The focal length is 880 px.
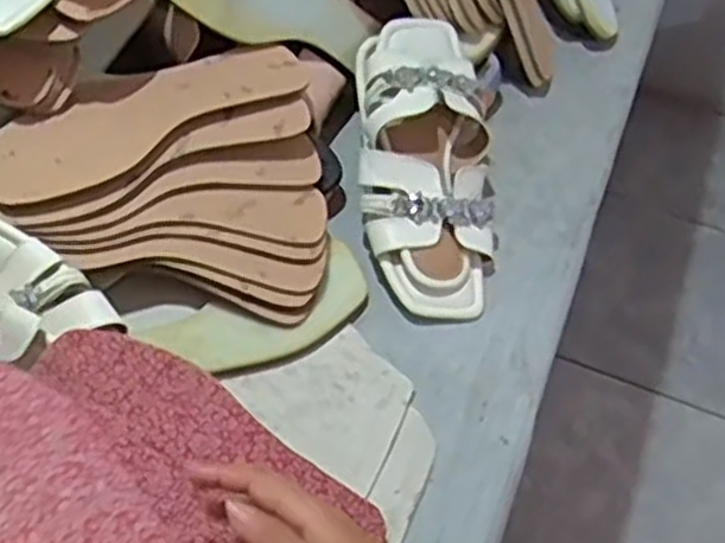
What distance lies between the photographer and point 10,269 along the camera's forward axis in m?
0.565

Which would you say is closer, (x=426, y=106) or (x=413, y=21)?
(x=426, y=106)

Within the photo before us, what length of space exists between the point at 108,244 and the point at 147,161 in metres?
0.066

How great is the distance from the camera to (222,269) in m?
0.625

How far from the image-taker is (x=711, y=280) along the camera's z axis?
1704 mm

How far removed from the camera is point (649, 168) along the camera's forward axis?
1.801m

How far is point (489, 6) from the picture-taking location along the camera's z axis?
0.757m

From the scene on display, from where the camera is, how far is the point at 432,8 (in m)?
0.747

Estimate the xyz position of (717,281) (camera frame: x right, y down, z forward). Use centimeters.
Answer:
(67.4, 2.2, 170.6)

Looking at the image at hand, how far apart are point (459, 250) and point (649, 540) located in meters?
0.914

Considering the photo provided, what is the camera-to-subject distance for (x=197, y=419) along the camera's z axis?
0.547 m

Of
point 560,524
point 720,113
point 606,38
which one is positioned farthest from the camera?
point 720,113

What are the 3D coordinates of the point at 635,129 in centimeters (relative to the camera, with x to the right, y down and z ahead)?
(54.6, -28.1, 182.1)

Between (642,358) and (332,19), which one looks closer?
(332,19)

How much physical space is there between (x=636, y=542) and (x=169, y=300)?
101.3cm

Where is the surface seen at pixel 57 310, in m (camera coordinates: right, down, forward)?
(-0.198, 0.025, 0.564)

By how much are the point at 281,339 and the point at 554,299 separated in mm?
215

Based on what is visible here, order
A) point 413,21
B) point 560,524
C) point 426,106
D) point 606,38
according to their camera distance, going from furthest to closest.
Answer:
point 560,524
point 606,38
point 413,21
point 426,106

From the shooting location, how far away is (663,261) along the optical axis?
5.592 feet

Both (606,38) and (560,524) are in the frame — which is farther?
(560,524)

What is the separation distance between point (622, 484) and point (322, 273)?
3.206ft

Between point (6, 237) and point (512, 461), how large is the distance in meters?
0.369

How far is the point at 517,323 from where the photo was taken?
0.667m
